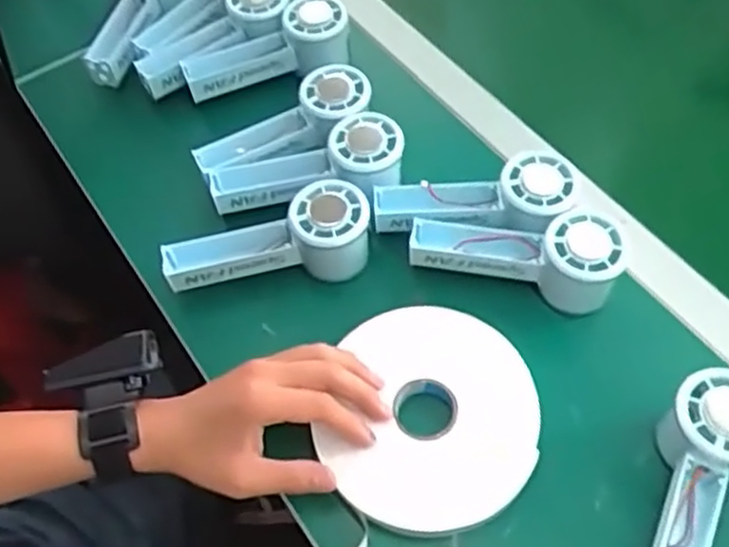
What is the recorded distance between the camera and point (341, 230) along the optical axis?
520 mm

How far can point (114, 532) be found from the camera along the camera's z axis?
56.6cm

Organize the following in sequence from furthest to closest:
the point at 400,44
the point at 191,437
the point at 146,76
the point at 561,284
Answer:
the point at 400,44 → the point at 146,76 → the point at 561,284 → the point at 191,437

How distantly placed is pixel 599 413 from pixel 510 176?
0.180 m

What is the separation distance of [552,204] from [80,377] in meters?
0.343

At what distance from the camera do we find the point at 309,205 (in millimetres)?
534

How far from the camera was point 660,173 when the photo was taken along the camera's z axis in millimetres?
1451

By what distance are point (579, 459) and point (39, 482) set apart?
1.121 ft

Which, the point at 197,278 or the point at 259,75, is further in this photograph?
the point at 259,75

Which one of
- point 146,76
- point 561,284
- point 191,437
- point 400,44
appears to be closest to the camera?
point 191,437

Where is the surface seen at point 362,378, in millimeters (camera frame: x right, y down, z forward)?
(-1, 68, 481)

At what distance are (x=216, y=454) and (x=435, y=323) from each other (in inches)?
6.62

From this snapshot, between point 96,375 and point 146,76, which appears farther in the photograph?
point 146,76

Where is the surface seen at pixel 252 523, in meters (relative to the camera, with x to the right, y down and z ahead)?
(-0.177, 0.394, 1.193)

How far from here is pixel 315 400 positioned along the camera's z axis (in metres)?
0.462

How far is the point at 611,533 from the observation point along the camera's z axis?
1.508ft

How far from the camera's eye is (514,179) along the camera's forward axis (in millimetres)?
540

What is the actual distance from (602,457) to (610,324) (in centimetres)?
9.5

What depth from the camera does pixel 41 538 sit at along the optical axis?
1.861 feet

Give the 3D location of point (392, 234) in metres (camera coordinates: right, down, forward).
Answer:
(0.022, -0.031, 0.566)

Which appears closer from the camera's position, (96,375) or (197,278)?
(96,375)

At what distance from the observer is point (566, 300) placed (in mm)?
532

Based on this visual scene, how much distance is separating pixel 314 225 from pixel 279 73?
20.8 centimetres
